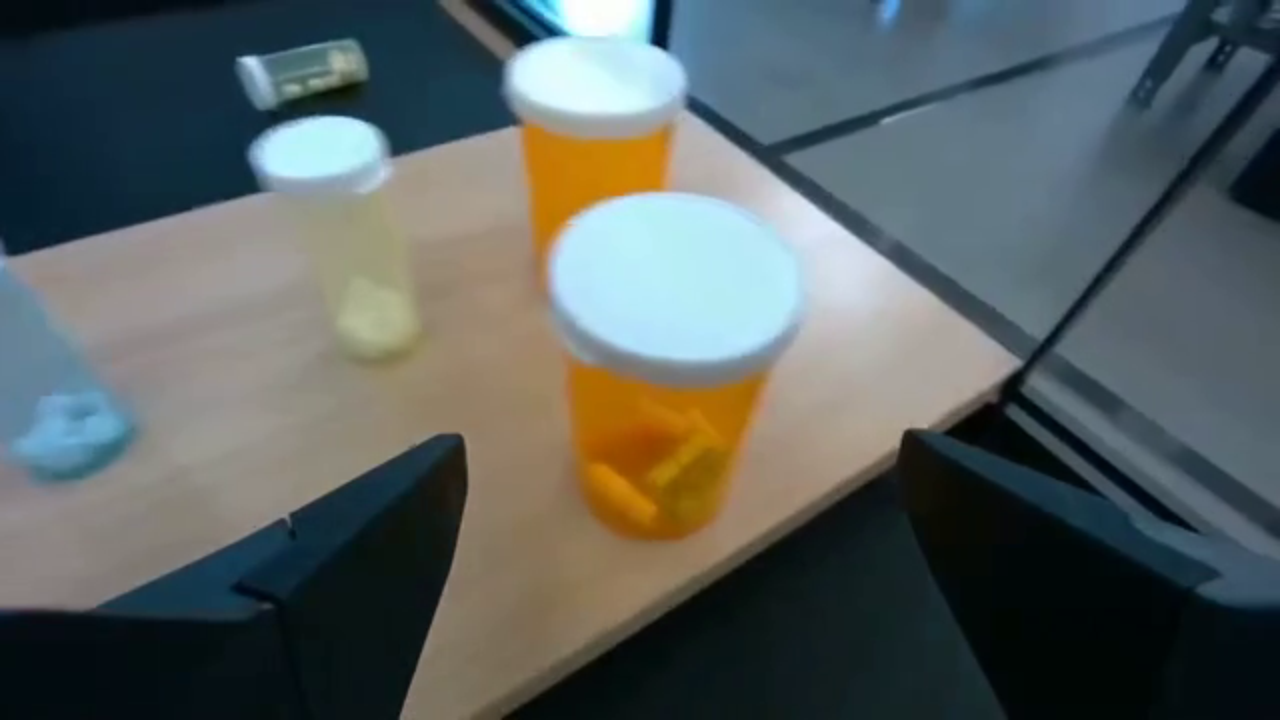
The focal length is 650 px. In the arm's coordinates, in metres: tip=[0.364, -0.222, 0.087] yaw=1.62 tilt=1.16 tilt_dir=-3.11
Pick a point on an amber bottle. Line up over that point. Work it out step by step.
Amber bottle: pixel (671, 361)
Going straight down, the gripper lands at: (673, 599)
Gap right in the picture ≈ -0.007 m
Gap up in the picture ≈ 0.007 m
Picture right, in the arm's axes = (cos(yaw), sin(yaw)) = (cos(1.62), sin(1.62)) = (-0.049, 0.999)
Picture up, in the arm's axes = (-sin(yaw), cos(yaw)) = (-0.999, -0.049)
Move = gap right × picture right + gap up × picture up = -0.007 × (-0.049, 0.999) + 0.007 × (-0.999, -0.049) = (-0.007, -0.007) m
Target = tip + move = (0.364, -0.222) + (-0.007, -0.007) = (0.357, -0.229) m
Distance to move = √((-0.007)² + (-0.007)²) = 0.010 m
Lined up already (within 0.02 m)? 0.010 < 0.02, so yes
